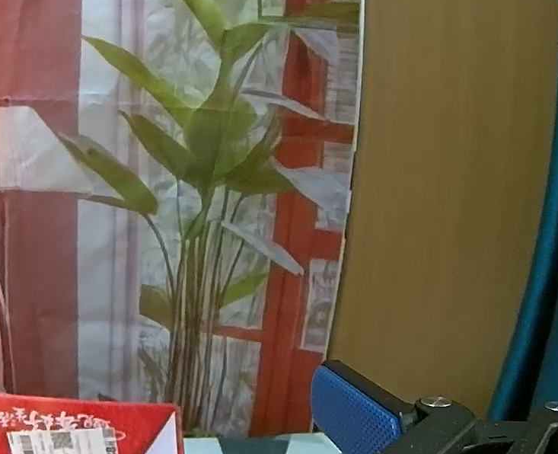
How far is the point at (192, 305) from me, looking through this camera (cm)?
83.9 cm
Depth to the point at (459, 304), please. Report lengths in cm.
79.7 cm
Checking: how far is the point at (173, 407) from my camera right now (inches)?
24.5 in
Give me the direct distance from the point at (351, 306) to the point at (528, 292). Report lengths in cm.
28.2 cm
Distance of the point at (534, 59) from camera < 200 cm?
Yes
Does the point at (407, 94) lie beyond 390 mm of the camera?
Yes
